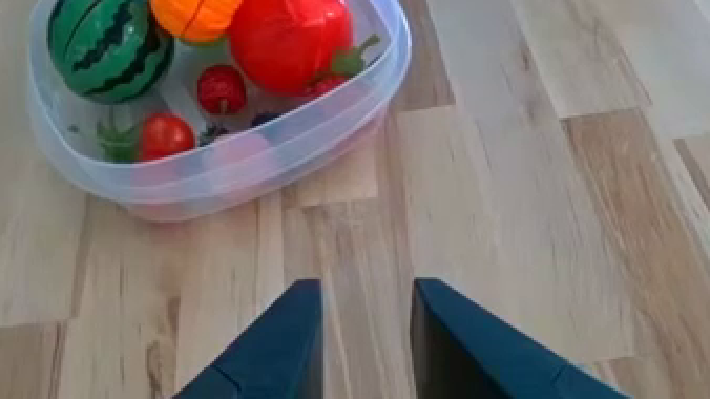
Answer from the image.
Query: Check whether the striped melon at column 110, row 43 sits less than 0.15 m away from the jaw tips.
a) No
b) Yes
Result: a
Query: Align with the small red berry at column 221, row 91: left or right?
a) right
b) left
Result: b
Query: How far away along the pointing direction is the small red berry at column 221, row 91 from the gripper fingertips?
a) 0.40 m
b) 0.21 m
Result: b
